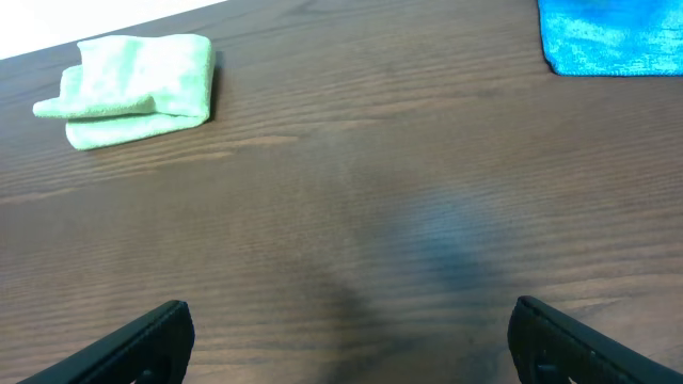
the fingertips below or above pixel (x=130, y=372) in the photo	above
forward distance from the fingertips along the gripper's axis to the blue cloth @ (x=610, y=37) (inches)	10.6
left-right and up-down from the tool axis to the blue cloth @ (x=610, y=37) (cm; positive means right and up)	24.1, 6.1
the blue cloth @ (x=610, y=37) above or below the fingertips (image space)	above
